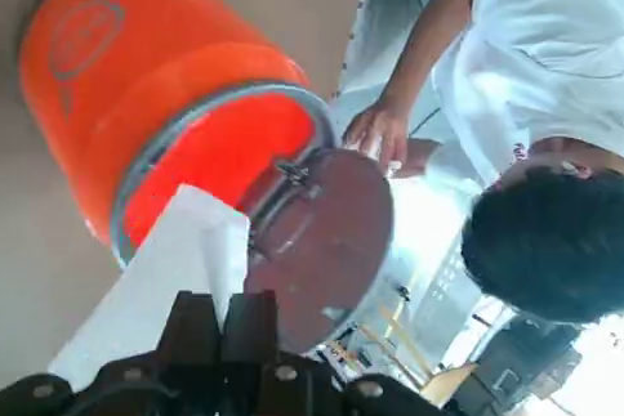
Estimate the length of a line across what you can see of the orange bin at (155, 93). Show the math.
Actual size ≈ 16.1 cm
Edges: (48, 142), (262, 37)
Apparent size = √((262 - 48)² + (142 - 37)²) = 238 px
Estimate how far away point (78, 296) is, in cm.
60.1
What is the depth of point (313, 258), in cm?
32.2
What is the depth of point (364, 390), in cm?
9.8
